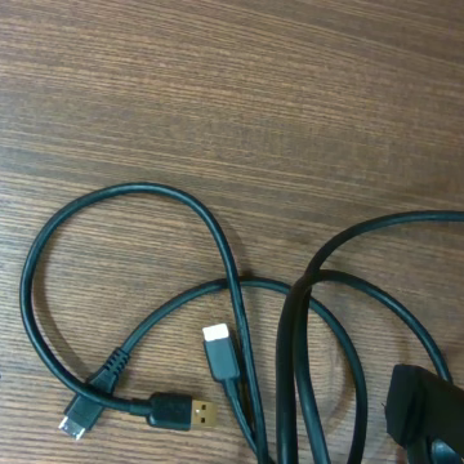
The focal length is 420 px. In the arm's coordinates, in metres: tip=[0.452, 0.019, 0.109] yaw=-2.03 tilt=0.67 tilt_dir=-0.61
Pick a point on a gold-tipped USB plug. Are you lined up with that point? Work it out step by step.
Gold-tipped USB plug: at (184, 413)
Going straight down, the gripper lands at: (169, 354)
Error right in the picture ≈ 0.007 m
Error up in the picture ≈ -0.026 m
Picture right, in the arm's axes = (cos(yaw), sin(yaw)) = (cos(-2.03), sin(-2.03)) = (-0.443, -0.896)
Picture up, in the arm's axes = (-sin(yaw), cos(yaw)) = (0.896, -0.443)
Move = error right * picture right + error up * picture up = 0.007 * (-0.443, -0.896) + (-0.026) * (0.896, -0.443) = (-0.026, 0.005) m
Target = tip + move = (0.452, 0.019) + (-0.026, 0.005) = (0.426, 0.024) m
Length of the move = sqrt((-0.026)^2 + 0.005^2) = 0.026 m
Lined up (within 0.02 m)? 0.026 >= 0.02, so no
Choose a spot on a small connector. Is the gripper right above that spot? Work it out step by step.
Small connector: at (84, 419)
Going straight down, the gripper lands at: (169, 354)
Error right in the picture ≈ -0.039 m
Error up in the picture ≈ -0.028 m
Picture right, in the arm's axes = (cos(yaw), sin(yaw)) = (cos(-2.03), sin(-2.03)) = (-0.443, -0.896)
Picture up, in the arm's axes = (-sin(yaw), cos(yaw)) = (0.896, -0.443)
Move = error right * picture right + error up * picture up = -0.039 * (-0.443, -0.896) + (-0.028) * (0.896, -0.443) = (-0.008, 0.047) m
Target = tip + move = (0.452, 0.019) + (-0.008, 0.047) = (0.444, 0.066) m
Length of the move = sqrt((-0.008)^2 + 0.047^2) = 0.048 m
Lined up (within 0.02 m)? 0.048 >= 0.02, so no
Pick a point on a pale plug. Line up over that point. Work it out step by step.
Pale plug: at (218, 351)
Going straight down, the gripper lands at: (169, 354)
Error right in the picture ≈ 0.023 m
Error up in the picture ≈ 0.003 m
Picture right, in the arm's axes = (cos(yaw), sin(yaw)) = (cos(-2.03), sin(-2.03)) = (-0.443, -0.896)
Picture up, in the arm's axes = (-sin(yaw), cos(yaw)) = (0.896, -0.443)
Move = error right * picture right + error up * picture up = 0.023 * (-0.443, -0.896) + 0.003 * (0.896, -0.443) = (-0.008, -0.022) m
Target = tip + move = (0.452, 0.019) + (-0.008, -0.022) = (0.444, -0.003) m
Length of the move = sqrt((-0.008)^2 + (-0.022)^2) = 0.023 m
Lined up already (within 0.02 m)? 0.023 >= 0.02, so no
